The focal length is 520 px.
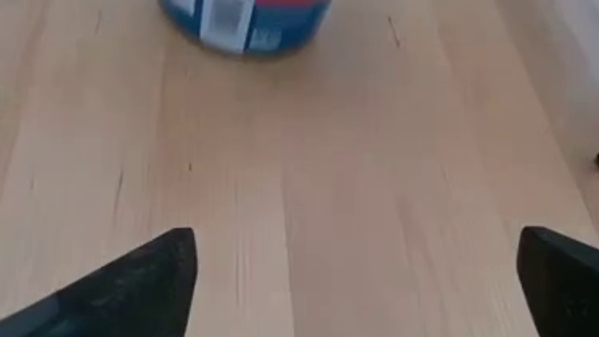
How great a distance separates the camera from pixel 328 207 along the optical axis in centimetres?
19.9

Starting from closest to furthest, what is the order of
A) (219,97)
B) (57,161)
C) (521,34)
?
(57,161)
(219,97)
(521,34)

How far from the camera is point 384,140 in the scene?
226 mm

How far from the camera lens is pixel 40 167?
0.589 ft

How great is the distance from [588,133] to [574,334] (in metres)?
0.208

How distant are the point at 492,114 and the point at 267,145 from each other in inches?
4.58

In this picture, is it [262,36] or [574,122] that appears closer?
[262,36]

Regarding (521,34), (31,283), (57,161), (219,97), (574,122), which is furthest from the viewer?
(521,34)

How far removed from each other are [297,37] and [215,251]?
10.9cm

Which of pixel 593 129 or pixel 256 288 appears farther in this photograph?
pixel 593 129

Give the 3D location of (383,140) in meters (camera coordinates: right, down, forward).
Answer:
(0.036, -0.012, 0.226)

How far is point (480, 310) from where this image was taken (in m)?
0.190

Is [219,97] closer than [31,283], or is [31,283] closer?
[31,283]

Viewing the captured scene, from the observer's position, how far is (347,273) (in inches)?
7.29

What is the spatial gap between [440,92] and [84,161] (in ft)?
0.534

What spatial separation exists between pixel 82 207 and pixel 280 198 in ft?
0.225

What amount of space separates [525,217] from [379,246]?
0.072 metres

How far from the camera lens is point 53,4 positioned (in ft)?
0.731

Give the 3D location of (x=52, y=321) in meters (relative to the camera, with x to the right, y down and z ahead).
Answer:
(-0.032, 0.020, 0.068)

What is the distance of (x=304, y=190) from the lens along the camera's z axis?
7.92 inches

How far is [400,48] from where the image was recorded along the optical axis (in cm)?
26.4

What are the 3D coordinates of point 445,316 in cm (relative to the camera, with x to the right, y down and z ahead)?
(5.2, 5.3, 18.5)

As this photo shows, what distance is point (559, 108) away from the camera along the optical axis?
0.269 metres
